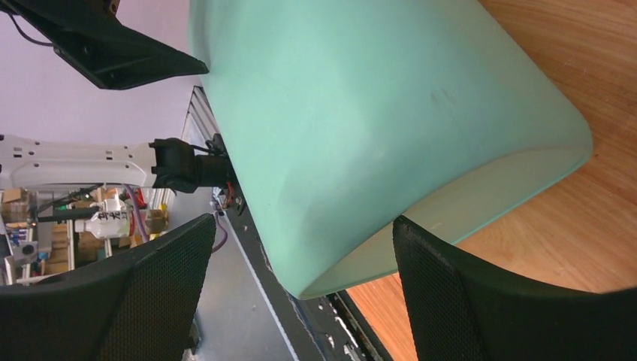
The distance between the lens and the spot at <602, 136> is 21.6 centimeters.
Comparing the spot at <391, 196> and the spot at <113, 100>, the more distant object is the spot at <113, 100>.
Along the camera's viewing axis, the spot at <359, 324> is 38.3 centimeters out.
